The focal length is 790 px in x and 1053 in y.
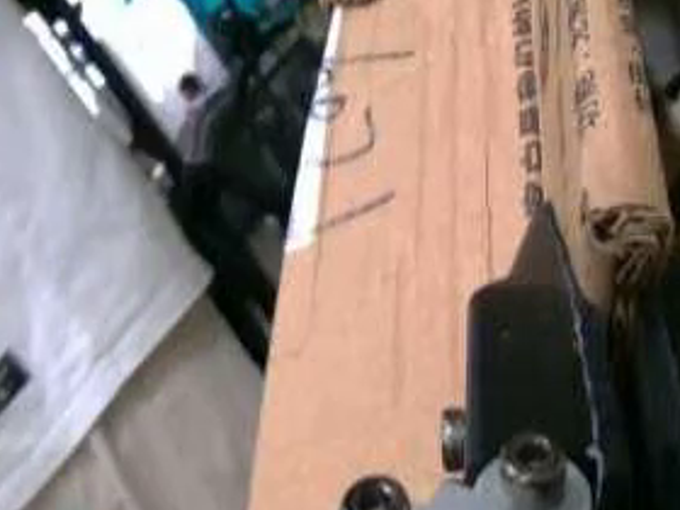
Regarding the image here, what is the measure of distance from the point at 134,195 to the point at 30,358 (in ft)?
0.517

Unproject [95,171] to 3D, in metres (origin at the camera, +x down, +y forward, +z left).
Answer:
(-0.065, 0.882, 0.244)

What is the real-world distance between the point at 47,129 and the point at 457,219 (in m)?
0.775

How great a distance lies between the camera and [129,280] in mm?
880

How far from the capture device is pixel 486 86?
0.176m

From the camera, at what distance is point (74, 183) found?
0.872 m

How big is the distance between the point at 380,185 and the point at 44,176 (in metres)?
0.749

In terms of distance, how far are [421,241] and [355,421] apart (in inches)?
1.25

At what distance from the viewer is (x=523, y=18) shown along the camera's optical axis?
0.590ft

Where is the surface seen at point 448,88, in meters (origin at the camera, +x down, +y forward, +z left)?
(-0.029, 0.182, -0.025)

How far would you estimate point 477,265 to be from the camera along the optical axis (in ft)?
0.509

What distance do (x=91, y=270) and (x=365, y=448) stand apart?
0.764m

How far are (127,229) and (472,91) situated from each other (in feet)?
2.463

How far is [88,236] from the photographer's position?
87.4 centimetres

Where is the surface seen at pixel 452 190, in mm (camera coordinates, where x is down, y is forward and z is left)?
(-10, 167, -24)

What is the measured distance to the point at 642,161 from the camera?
0.360ft

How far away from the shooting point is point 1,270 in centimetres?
85.0

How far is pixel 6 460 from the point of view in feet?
2.815
